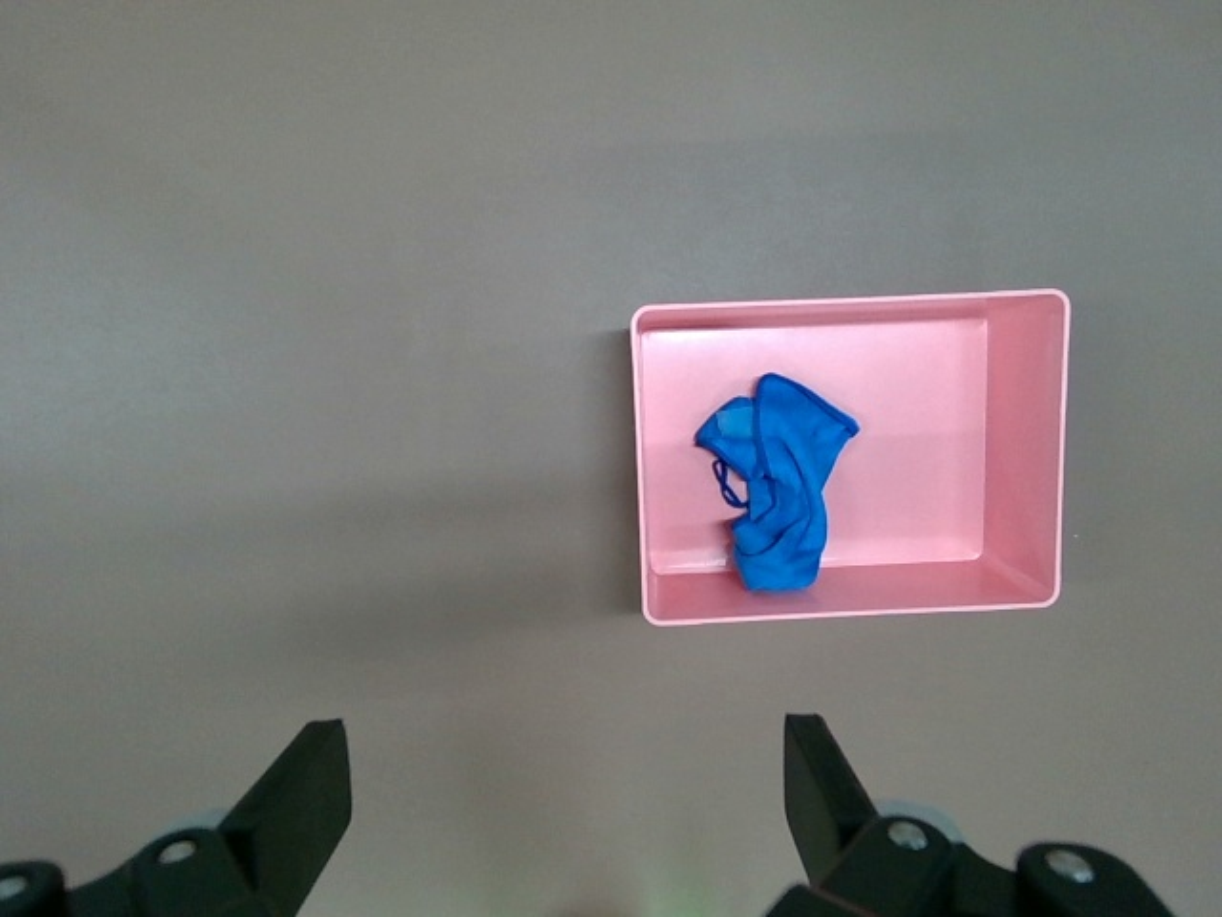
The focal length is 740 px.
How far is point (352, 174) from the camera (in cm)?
61.5
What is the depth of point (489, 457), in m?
0.649
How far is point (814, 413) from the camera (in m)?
0.611
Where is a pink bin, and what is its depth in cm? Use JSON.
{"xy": [944, 491], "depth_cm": 65.0}
